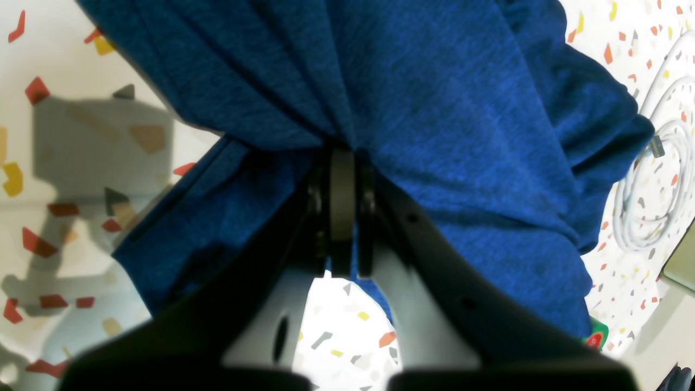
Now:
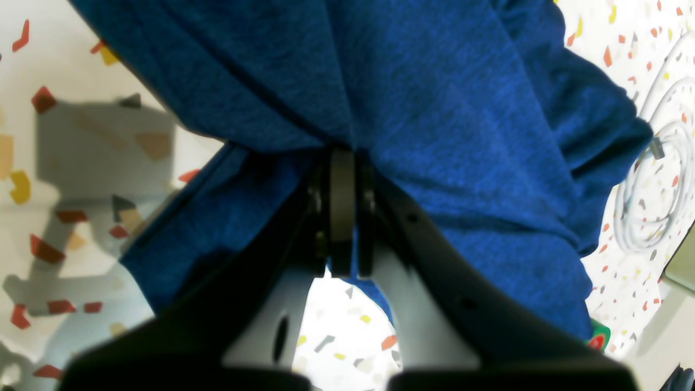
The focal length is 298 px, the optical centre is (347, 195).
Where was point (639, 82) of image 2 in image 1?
[640, 80]
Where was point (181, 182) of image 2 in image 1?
[176, 176]
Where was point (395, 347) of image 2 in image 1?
[393, 345]
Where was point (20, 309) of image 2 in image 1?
[12, 303]
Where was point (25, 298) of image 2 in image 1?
[20, 294]
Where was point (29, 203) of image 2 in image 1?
[23, 197]
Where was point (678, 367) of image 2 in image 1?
[676, 366]
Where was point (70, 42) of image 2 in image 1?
[63, 32]
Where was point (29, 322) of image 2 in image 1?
[21, 316]
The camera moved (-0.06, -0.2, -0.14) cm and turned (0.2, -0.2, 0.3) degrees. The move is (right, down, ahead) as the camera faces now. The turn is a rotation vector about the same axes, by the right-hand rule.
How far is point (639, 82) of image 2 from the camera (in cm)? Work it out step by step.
In image 1: (640, 80)
Lens distortion: small
Corrected for the turn = (640, 80) rotated by (-0.2, 0.2, -0.3) degrees = (641, 79)
Disparity in y = 79 - 82 = -3 px, too small to triangulate
Estimated depth ≈ 22.3 cm
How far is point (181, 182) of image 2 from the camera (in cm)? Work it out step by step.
In image 1: (176, 176)
Lens distortion: small
Corrected for the turn = (176, 176) rotated by (-0.2, 0.2, -0.3) degrees = (177, 178)
Disparity in x = 177 - 181 = -4 px, too small to triangulate
Estimated depth ≈ 12.9 cm
